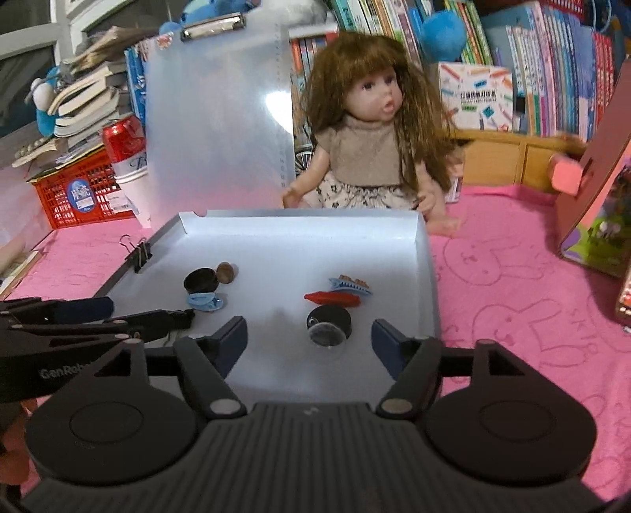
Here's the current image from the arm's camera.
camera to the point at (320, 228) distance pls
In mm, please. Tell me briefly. The point at (320, 228) sits about 315mm away.
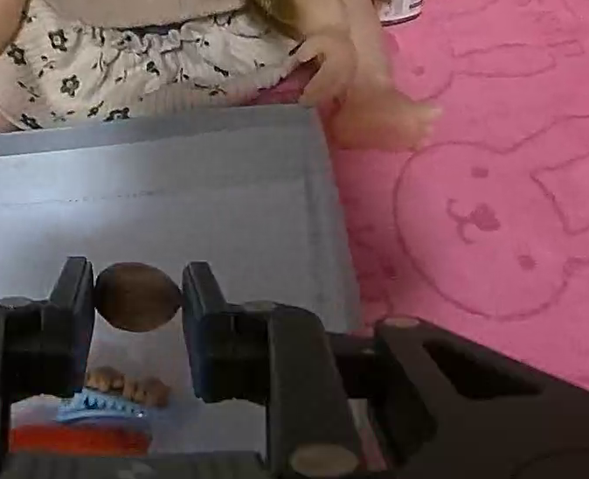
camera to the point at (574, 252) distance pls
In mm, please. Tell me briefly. The point at (574, 252) sits about 210mm away.
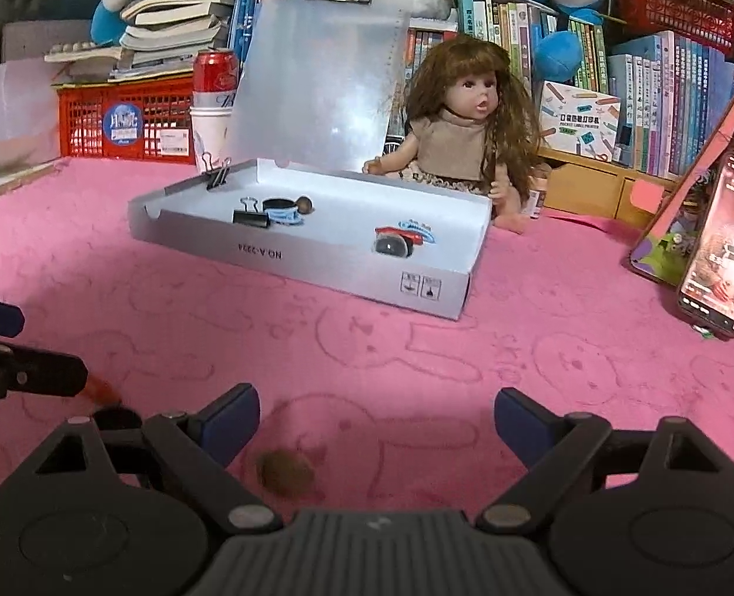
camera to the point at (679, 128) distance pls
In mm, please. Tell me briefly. The point at (679, 128) sits about 501mm away.
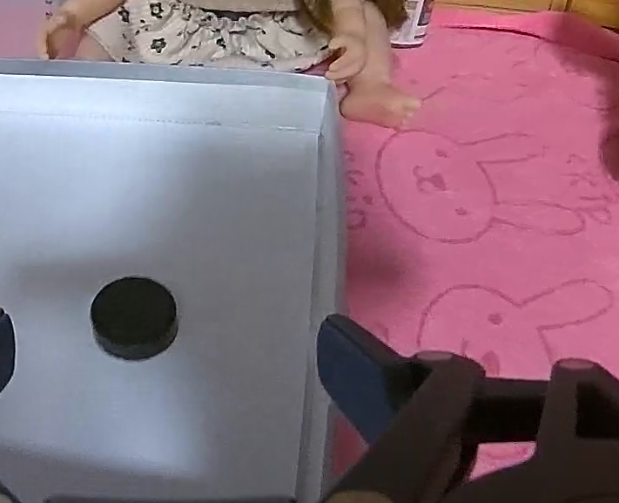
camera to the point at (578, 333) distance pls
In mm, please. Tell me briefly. The point at (578, 333) sits about 269mm away.
